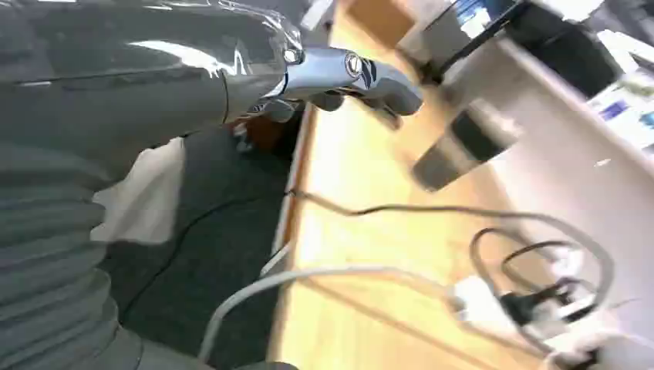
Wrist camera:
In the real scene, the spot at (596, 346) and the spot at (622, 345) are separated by 2.6cm, point to point.
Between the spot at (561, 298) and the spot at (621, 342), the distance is 8.2cm.
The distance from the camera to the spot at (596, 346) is 38.9cm.
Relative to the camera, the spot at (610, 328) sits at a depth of 38.7cm.
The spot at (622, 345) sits 37.0cm from the camera.
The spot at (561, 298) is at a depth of 37.8cm.
